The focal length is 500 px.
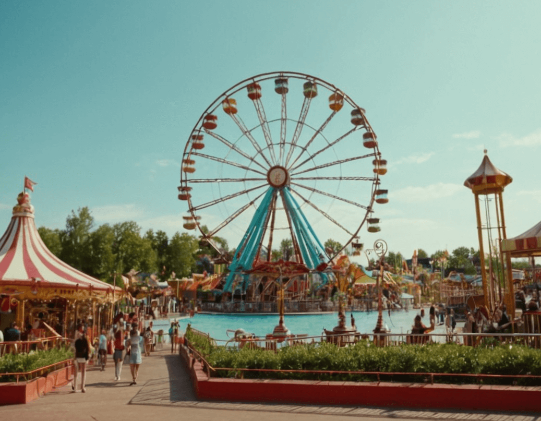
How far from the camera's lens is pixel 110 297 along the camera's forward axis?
19089mm

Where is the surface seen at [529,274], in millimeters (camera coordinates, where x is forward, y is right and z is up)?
(40828, 21320, -5281)

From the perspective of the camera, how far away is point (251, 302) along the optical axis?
157 ft

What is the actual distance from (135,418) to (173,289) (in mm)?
54453

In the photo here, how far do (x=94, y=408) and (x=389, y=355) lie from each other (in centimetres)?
515

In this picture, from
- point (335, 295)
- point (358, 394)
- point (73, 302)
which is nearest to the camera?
point (358, 394)

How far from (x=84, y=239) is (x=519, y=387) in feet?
176

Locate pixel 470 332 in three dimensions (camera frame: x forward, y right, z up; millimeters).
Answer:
(16561, 6665, -4056)

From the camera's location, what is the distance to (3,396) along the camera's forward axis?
902cm

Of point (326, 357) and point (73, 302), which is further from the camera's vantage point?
point (73, 302)

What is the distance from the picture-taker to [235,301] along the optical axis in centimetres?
4845

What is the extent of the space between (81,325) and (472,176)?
15.5 m

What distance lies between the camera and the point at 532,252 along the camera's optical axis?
15518mm

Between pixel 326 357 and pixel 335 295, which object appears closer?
pixel 326 357

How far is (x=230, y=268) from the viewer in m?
35.3

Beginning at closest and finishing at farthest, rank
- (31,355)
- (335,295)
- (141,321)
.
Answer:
(31,355), (141,321), (335,295)

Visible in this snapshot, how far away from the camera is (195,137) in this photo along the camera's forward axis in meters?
29.3

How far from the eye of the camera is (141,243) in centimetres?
6105

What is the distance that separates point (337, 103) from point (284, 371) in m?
21.4

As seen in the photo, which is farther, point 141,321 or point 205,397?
point 141,321

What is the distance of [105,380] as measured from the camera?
12.4 meters

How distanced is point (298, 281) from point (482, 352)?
41.7 meters

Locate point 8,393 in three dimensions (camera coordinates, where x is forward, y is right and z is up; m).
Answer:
(9.03, -4.73, -3.30)
